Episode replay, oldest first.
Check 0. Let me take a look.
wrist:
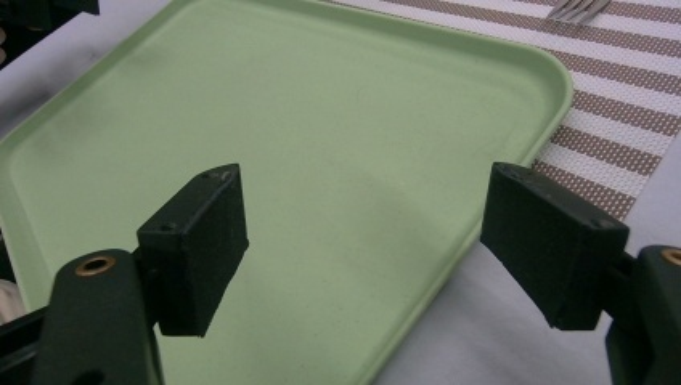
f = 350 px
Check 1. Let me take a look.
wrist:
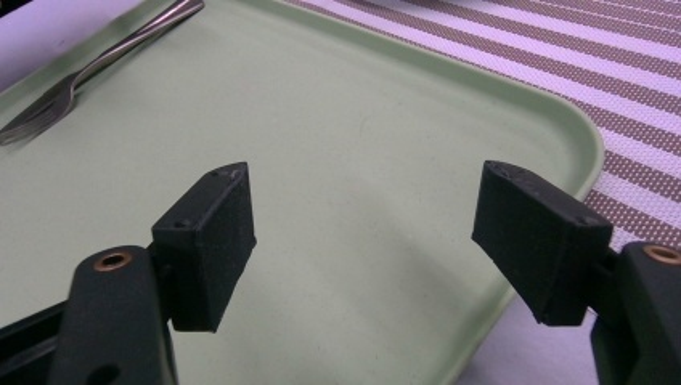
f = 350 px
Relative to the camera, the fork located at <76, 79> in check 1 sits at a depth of 11 in.
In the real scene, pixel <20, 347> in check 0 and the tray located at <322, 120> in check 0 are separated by 7 in, point to point.
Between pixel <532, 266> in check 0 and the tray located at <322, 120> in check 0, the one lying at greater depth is the tray located at <322, 120> in check 0.
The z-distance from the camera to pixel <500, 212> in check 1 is 4 in.
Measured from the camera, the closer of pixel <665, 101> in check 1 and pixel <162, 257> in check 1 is pixel <162, 257> in check 1.
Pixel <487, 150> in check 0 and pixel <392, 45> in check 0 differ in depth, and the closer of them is pixel <487, 150> in check 0.
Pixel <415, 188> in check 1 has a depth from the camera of 6 in.
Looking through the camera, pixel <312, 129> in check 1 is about 8 in away.
